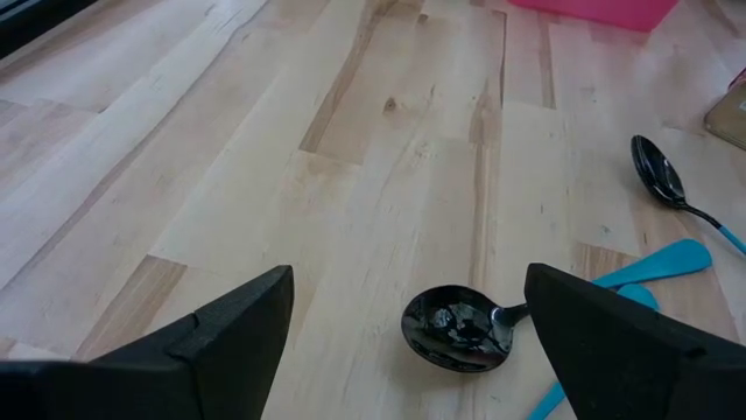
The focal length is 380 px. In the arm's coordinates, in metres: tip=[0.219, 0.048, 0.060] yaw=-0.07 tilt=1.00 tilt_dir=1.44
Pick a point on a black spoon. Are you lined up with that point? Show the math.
Black spoon: at (455, 333)
Where the gripper would land if lowered vertically: (383, 358)
Offset right in the image ≈ 0.027 m
Offset up in the image ≈ 0.004 m
Image right, in the arm's axes = (cos(yaw), sin(yaw)) = (cos(-0.07), sin(-0.07)) = (0.998, -0.070)
Image up, in the arm's axes = (-sin(yaw), cos(yaw)) = (0.070, 0.998)
Move = offset right · image right + offset up · image up = 0.027 · (0.998, -0.070) + 0.004 · (0.070, 0.998) = (0.027, 0.002) m
Goal = tip + move = (0.219, 0.048) + (0.027, 0.002) = (0.246, 0.050) m
Distance to move = √(0.027² + 0.002²) = 0.027 m
Lined up (within 0.02 m)? 0.027 ≥ 0.02, so no
